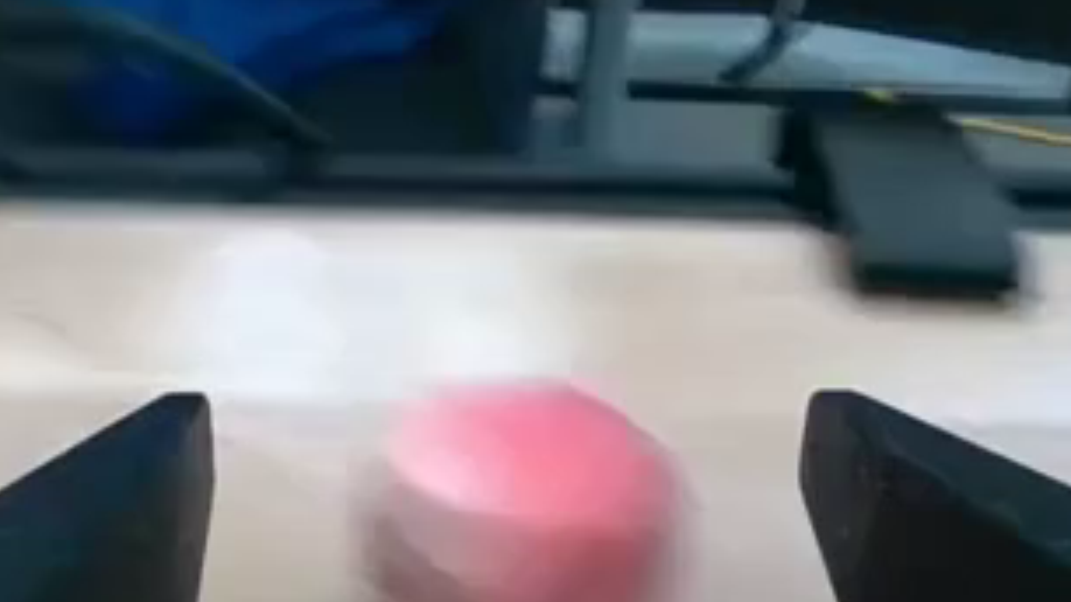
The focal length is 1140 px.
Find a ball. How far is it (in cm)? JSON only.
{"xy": [516, 544], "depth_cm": 9.8}
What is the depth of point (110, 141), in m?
0.20
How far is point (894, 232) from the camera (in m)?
0.17
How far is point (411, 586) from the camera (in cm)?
10.4
